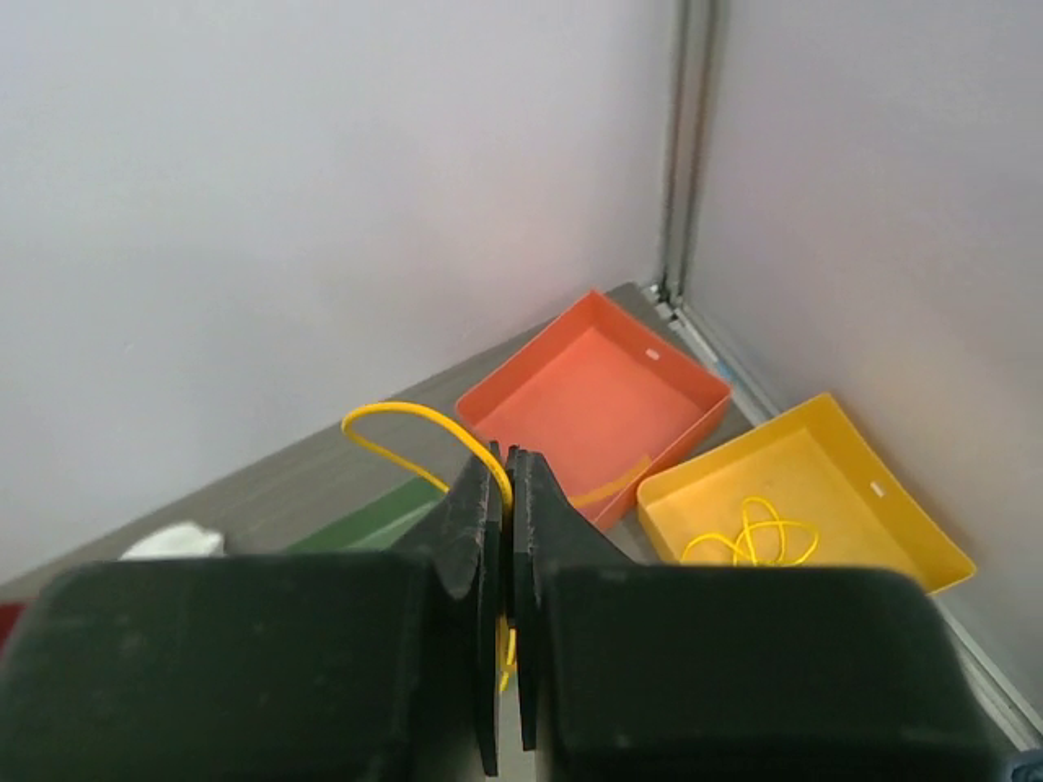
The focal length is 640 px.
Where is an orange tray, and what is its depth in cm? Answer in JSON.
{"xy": [598, 395], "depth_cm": 67.8}
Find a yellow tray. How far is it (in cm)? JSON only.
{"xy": [809, 463], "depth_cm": 60.7}
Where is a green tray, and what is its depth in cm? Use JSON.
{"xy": [388, 517], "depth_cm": 61.9}
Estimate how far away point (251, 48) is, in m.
0.39
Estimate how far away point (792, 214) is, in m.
0.53
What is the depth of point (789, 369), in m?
0.63
